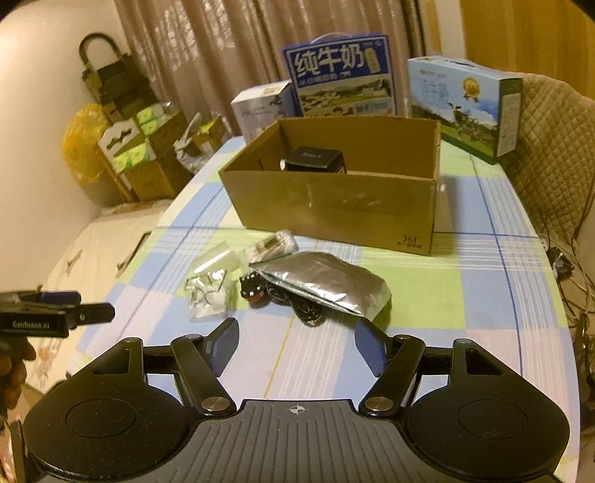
[request] Is the spot at pixel [533, 207] in front of the spot at pixel [361, 36], as seen from the camera?
[reply] nope
[request] I'd like to know the distance between the pale plastic lid seen at [217, 262] and the black box seen at [316, 160]. Answer in millimeters.
[reply] 220
[request] Which would the camera see as farther away: the silver foil pouch seen at [327, 282] or the open cardboard box seen at [334, 208]?
[reply] open cardboard box
[request] Camera-to-black box seen at [316, 160] range (millimeters)?
[reply] 377
[request] How far away does the pale plastic lid seen at [217, 262] sit from the point where this was shot (millimeters)?
[reply] 434
[request] Camera distance of the spot at pixel [115, 246] (millimeters)?
[reply] 1156
[request] How far is the silver foil pouch seen at [327, 282] located from the open cardboard box seen at [334, 208] (millimeters)?
[reply] 116
